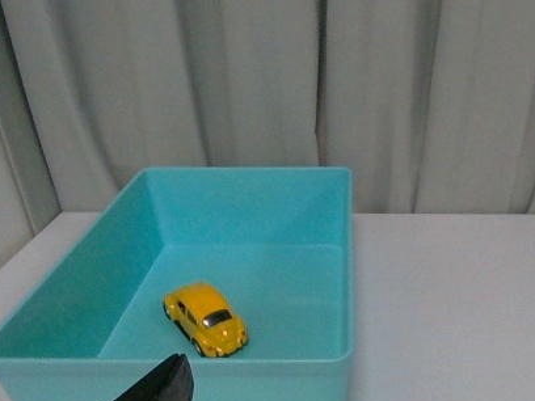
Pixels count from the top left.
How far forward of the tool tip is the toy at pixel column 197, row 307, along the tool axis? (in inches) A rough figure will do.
~11 inches.
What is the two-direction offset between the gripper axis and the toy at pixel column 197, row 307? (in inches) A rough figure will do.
5 inches left, 8 inches down.
